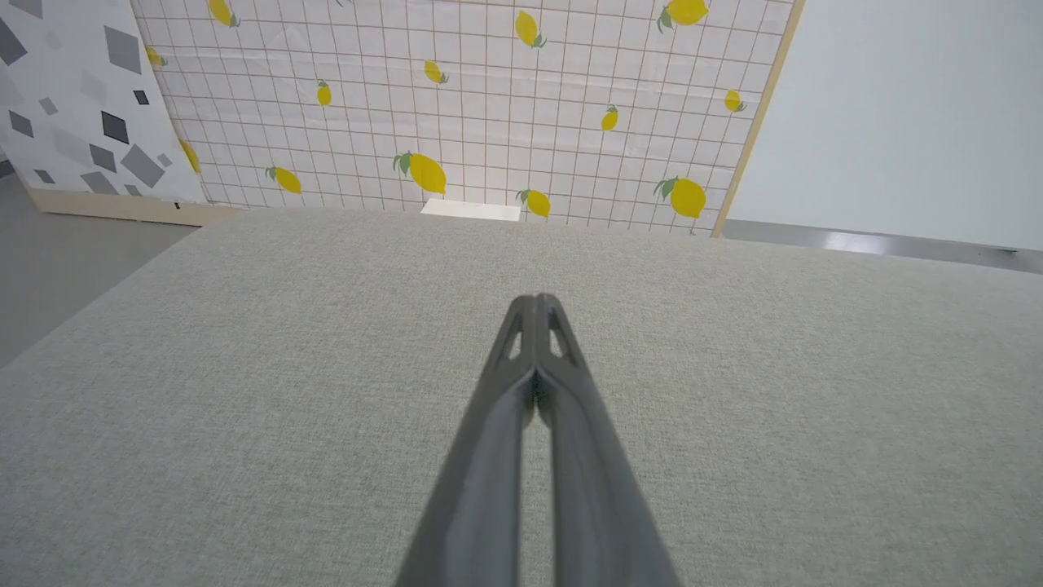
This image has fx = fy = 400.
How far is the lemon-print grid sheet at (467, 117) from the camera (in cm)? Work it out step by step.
Physical size ≈ 125.1 cm
Endpoints: (172, 117), (753, 117)
Size in pixels = 753 − 172 = 581 px
Depth = focal length × physical size / size in pixels = 400 × 125.1 / 581 = 86.1 cm
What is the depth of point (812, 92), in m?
0.91
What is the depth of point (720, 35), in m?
0.71
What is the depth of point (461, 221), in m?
0.42
